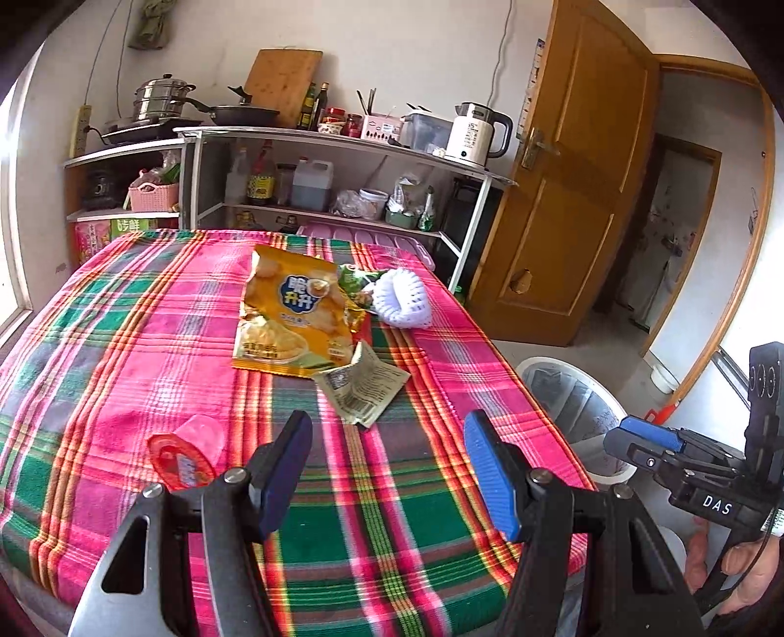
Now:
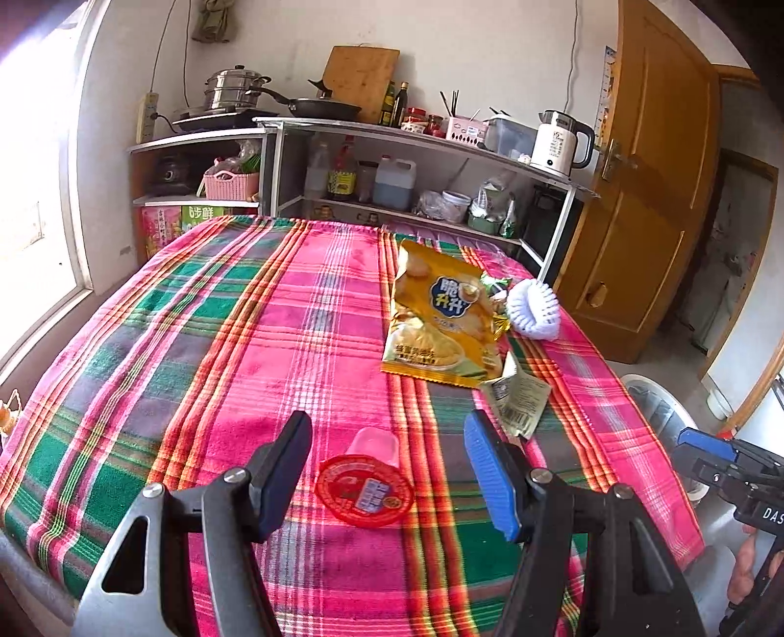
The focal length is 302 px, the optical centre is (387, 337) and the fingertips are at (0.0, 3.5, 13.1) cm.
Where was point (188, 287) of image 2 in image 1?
[94, 304]
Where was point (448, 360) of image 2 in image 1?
[289, 353]
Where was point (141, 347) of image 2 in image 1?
[55, 360]
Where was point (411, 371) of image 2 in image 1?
[258, 366]
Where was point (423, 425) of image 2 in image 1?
[258, 414]
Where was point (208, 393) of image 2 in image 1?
[97, 394]
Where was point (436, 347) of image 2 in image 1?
[277, 342]
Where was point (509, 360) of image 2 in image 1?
[357, 351]
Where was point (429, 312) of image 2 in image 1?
[277, 310]
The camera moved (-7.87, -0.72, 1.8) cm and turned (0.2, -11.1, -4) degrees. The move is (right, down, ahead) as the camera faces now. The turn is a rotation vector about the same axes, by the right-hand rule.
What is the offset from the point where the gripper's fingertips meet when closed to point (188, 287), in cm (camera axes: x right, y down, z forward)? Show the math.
In image 1: (94, 304)
Lens distortion: too large to triangulate
Estimated depth ≈ 26.6 cm
Right of the camera ≈ -21.0 cm
Down from the camera ≈ -5.2 cm
Offset = (right, down, depth) - fingertips = (-21.0, -5.2, 26.6) - (0.0, 3.5, 13.1) = (-21.0, -8.7, 13.5) cm
Is that point where the fingertips would close? no
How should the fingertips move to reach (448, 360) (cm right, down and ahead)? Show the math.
In image 1: (289, 353)
Lens distortion: small
With the camera's turn undone = (289, 353) rotated by (-0.2, 11.1, 4) degrees = (350, 349)
Parallax in x = 350 - 448 = -98 px
Pixels from centre = 350 - 387 = -37 px
Depth = (focal length × move right - pixels from centre × move ahead) / parallax = (302 × (-7.87) - (-37) × 1.8) / (-98) = (-2376.74 - (-66.6)) / (-98) = -2310.14 / (-98) = 23.6 cm
Right of the camera = (x - centre x) × depth / focal length = (448 - 387) × 23.6 / 302 = 4.8 cm
Down from the camera = (y - centre y) × depth / focal length = (360 - 337) × 23.6 / 302 = 1.8 cm
Offset = (right, down, depth) - fingertips = (4.8, 1.8, 23.6) - (0.0, 3.5, 13.1) = (4.8, -1.7, 10.5) cm
Is that point where the fingertips would close? no
